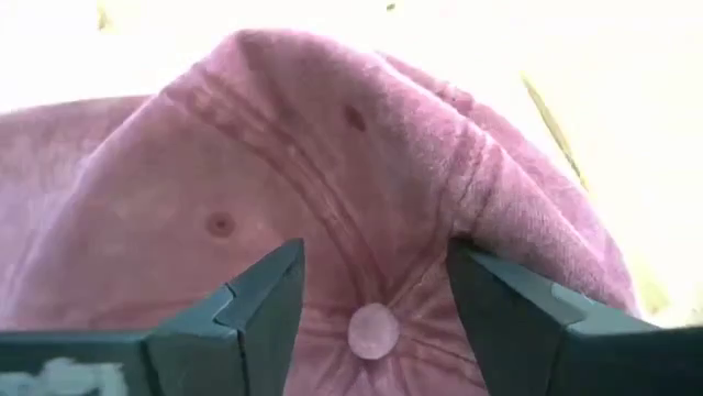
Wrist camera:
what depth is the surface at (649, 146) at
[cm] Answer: 15.8 centimeters.
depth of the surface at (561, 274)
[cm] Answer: Around 8.8 centimeters.
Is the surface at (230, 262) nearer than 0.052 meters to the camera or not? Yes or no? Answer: No
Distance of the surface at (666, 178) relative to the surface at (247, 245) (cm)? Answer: Around 18.5 centimeters.
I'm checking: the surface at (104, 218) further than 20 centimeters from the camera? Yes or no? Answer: No
